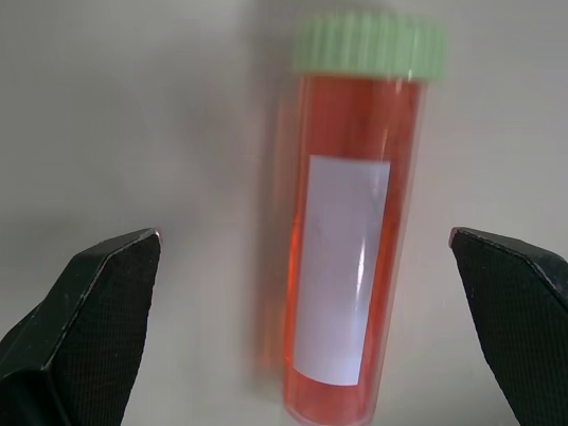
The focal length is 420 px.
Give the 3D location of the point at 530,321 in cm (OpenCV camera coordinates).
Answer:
(4.2, 1.8, 7.3)

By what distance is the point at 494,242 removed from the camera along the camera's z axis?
8.6 centimetres

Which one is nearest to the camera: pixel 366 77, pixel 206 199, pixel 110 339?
pixel 110 339

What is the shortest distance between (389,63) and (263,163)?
1.68 inches

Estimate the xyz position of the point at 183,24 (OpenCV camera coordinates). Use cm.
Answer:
(-2.6, -4.9, 10.7)

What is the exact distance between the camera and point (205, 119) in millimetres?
115

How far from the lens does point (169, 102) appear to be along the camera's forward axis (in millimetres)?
113

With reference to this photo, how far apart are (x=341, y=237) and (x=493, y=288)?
0.037 metres

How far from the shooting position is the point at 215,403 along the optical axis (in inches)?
5.44

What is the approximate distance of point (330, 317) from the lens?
115 mm

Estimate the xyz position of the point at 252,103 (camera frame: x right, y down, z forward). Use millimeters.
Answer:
(-9, -30, 115)

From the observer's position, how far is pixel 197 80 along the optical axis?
112mm

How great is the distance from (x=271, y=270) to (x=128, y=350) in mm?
58

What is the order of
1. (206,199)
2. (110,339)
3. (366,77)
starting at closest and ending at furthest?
(110,339), (366,77), (206,199)

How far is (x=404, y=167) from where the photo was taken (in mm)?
110

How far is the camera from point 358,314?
0.374ft

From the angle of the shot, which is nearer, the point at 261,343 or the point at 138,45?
the point at 138,45

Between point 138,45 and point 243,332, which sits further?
point 243,332

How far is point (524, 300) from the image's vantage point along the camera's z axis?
0.075 m

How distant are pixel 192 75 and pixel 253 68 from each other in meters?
0.016

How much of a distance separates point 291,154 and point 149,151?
39 mm

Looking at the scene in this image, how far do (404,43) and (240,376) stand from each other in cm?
10.8

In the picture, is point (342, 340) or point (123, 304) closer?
point (123, 304)
